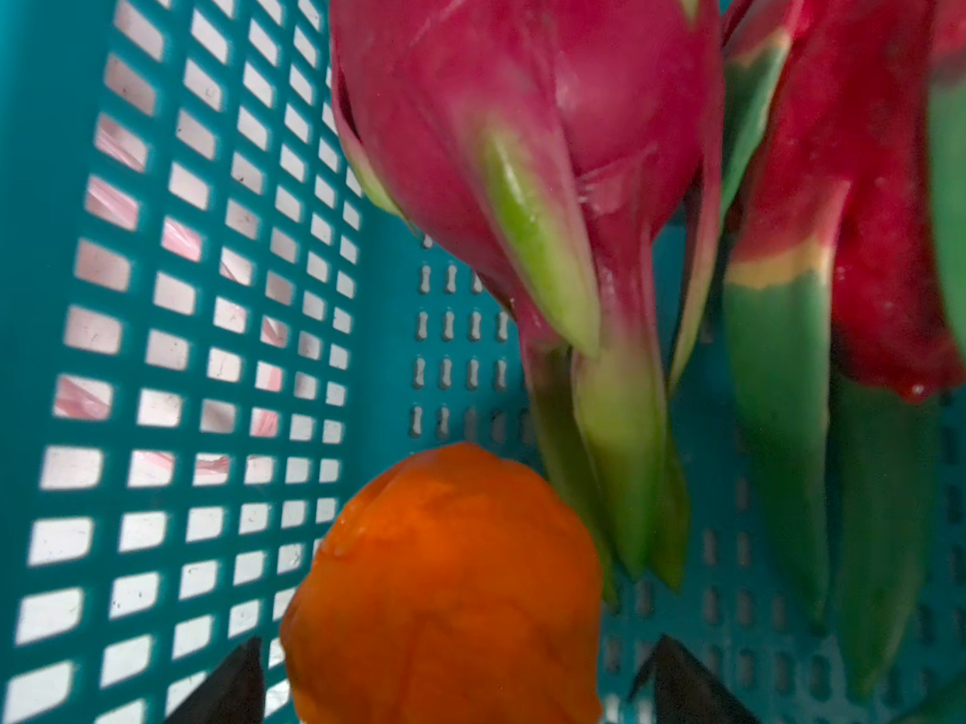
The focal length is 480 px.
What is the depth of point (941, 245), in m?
0.079
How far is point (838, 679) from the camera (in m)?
0.131
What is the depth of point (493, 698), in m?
0.079
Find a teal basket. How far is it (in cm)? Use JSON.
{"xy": [167, 342], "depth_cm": 9.1}
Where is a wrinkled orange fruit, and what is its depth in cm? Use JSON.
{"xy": [441, 623], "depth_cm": 8.1}
